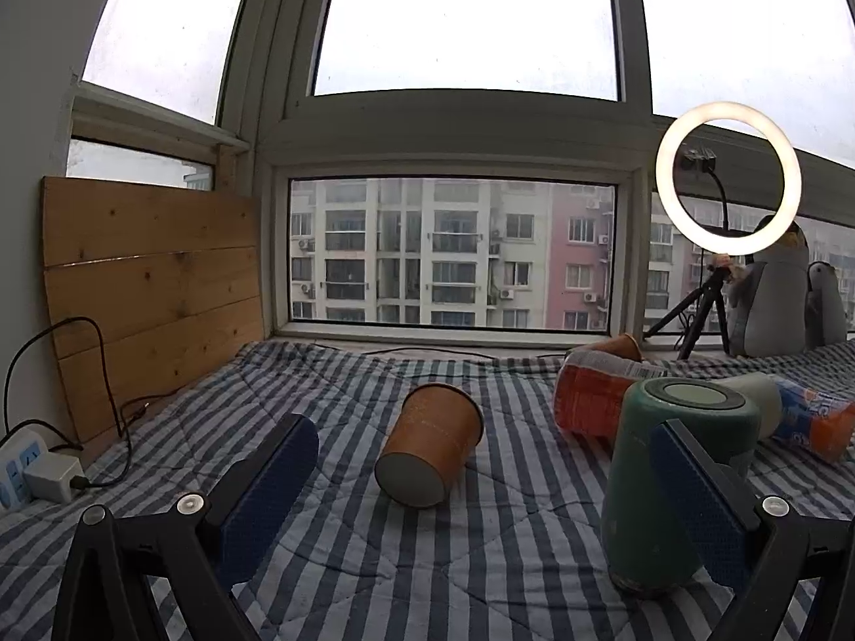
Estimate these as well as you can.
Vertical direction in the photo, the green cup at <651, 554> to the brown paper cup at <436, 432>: up.
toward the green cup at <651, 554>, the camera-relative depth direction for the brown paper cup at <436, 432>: closer
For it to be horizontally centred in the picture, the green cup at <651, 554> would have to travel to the left.
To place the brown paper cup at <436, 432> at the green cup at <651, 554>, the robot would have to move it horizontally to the right in the image.
